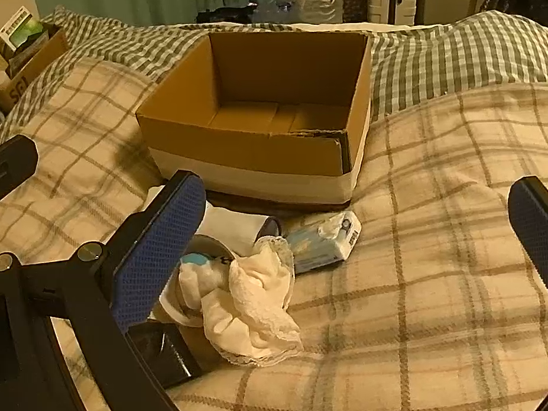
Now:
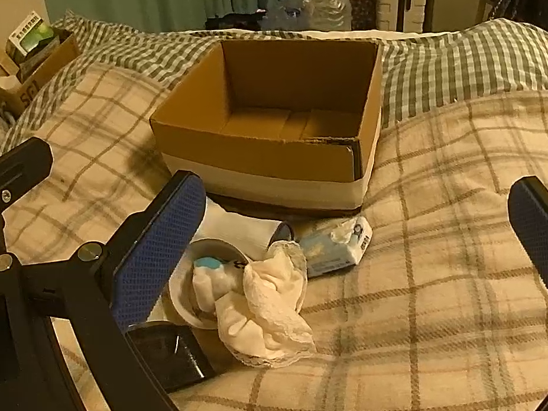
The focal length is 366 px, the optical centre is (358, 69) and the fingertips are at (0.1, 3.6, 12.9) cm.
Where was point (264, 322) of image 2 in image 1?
[250, 320]
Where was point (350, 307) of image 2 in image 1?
[338, 304]
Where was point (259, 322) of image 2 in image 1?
[245, 320]
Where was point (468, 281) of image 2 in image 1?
[459, 277]
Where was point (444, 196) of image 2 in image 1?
[434, 190]
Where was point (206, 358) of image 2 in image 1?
[193, 356]
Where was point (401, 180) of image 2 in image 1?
[391, 173]
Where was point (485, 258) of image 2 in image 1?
[477, 254]
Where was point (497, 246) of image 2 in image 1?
[489, 241]
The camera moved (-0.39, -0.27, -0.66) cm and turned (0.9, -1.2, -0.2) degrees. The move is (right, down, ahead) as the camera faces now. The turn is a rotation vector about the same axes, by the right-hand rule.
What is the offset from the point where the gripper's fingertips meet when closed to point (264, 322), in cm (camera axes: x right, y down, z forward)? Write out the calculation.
Same point in image 1: (250, 320)
Lens distortion: too large to triangulate
Estimated depth ~ 18.2 cm
Right of the camera ~ -5.8 cm
Down from the camera ~ 15.7 cm
From the fingertips = (right, down, depth) - fingertips = (-5.8, 15.7, 18.2) - (0.1, 3.6, 12.9) = (-5.9, 12.1, 5.3) cm
Would closing now pinch that exact spot? no
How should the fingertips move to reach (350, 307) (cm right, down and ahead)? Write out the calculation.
Same point in image 1: (338, 304)
Lens distortion: too large to triangulate
Estimated depth ~ 21.9 cm
Right of the camera ~ -0.6 cm
Down from the camera ~ 16.8 cm
From the fingertips = (right, down, depth) - fingertips = (-0.6, 16.8, 21.9) - (0.1, 3.6, 12.9) = (-0.7, 13.2, 9.0) cm
Would closing now pinch that exact spot? no
